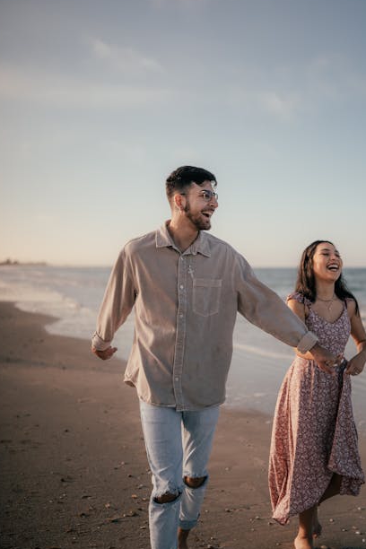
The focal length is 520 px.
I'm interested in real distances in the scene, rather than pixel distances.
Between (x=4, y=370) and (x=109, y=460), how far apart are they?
174 inches

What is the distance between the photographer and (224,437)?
6030mm

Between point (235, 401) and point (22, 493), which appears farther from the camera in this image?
point (235, 401)

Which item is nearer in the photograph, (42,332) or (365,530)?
(365,530)

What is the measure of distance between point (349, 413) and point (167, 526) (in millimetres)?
1414

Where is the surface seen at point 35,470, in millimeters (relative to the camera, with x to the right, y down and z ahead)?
(-1335, 1773, 4871)

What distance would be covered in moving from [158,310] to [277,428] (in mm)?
1335

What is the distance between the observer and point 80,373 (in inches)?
362

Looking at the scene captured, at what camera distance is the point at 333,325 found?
3748mm

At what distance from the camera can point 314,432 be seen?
3534mm

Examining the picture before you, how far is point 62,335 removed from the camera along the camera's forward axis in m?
13.6

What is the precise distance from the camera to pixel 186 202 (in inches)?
124

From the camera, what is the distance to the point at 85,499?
4.34 meters

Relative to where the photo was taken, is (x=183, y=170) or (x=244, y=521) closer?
(x=183, y=170)

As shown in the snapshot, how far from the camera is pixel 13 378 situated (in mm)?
8477

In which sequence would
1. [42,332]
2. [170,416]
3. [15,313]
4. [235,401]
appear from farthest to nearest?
[15,313], [42,332], [235,401], [170,416]

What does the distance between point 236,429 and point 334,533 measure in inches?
98.0

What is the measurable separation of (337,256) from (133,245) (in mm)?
1573

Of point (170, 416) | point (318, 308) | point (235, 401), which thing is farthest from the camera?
point (235, 401)

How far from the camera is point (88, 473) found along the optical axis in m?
4.88

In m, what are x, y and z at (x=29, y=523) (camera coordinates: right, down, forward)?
(-1.11, 1.80, 3.91)

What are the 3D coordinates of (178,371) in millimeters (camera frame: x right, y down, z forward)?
(-22, 561, 3052)

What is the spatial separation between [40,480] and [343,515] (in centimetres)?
254
